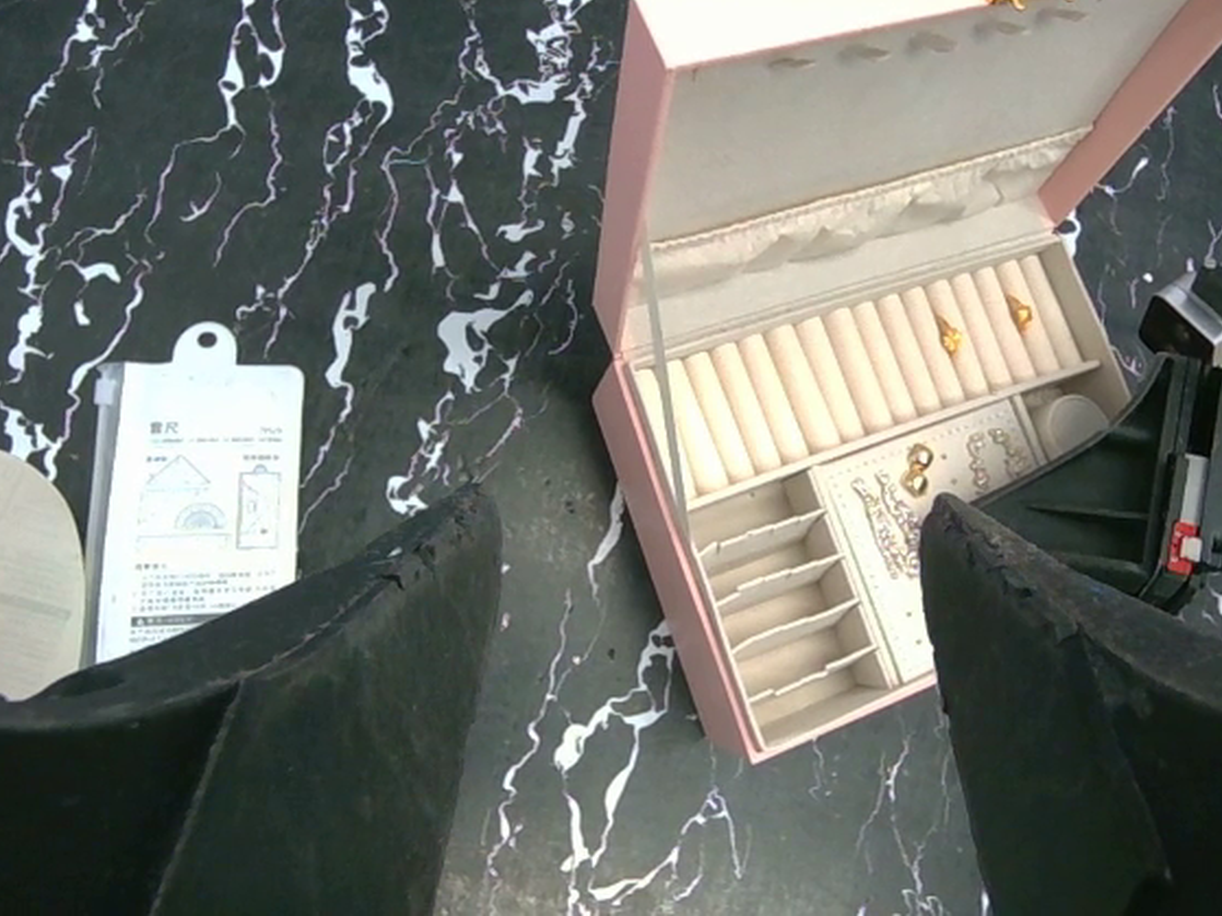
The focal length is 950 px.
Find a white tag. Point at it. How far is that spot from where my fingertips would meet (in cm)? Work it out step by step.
Where the fingertips would meet: at (706, 513), depth ~ 14.9 cm
White tag: at (195, 512), depth ~ 40.1 cm
Ahead = object depth - fingertip depth = 40.1 - 14.9 = 25.2 cm
Right of the fingertips ~ -22.2 cm
Down from the fingertips ~ 3.0 cm
Total distance = sqrt(ahead**2 + right**2 + down**2) = sqrt(25.2**2 + (-22.2)**2 + 3.0**2) = 33.7 cm
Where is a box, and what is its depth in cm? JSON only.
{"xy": [890, 97], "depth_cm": 32.7}
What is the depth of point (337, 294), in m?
0.443
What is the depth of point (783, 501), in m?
0.415
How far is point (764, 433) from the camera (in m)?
0.409
